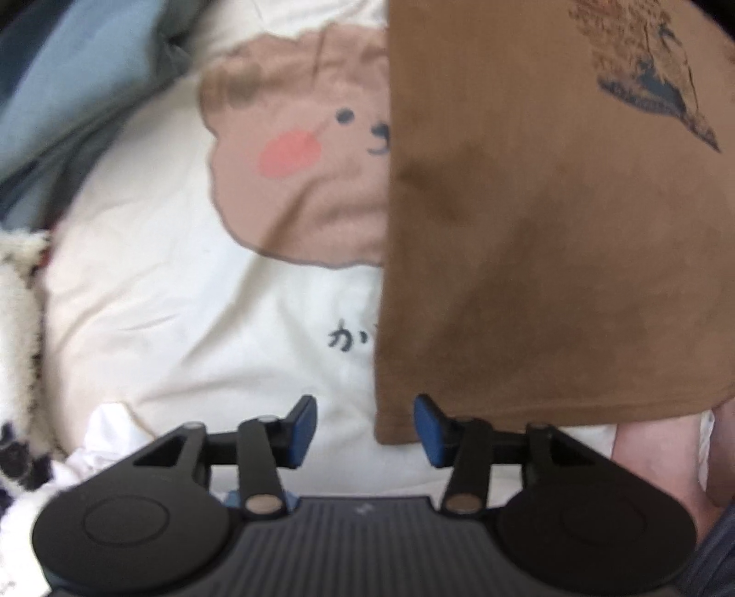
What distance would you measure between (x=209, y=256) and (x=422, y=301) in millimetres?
132

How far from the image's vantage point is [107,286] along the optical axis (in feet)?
0.62

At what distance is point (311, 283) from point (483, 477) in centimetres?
15.4

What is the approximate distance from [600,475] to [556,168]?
0.20 m

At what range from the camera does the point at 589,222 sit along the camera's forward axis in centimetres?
19.1

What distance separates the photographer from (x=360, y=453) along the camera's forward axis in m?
0.21

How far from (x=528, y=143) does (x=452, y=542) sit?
225 millimetres

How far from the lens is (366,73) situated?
7.32 inches

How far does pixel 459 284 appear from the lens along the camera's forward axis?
19.8 centimetres

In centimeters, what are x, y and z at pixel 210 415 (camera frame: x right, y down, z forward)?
(-9.9, 6.1, 19.3)

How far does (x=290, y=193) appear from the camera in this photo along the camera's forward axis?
19.2 cm

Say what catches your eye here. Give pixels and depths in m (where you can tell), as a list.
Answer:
- brown T-shirt (551, 239): 0.194 m
- cream bedsheet (183, 298): 0.191 m
- fuzzy black-and-white throw (18, 344)

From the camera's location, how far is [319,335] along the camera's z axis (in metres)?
0.20

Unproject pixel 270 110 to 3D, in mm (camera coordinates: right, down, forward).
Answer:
(-65, -138, 192)

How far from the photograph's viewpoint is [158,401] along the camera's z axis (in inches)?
7.50
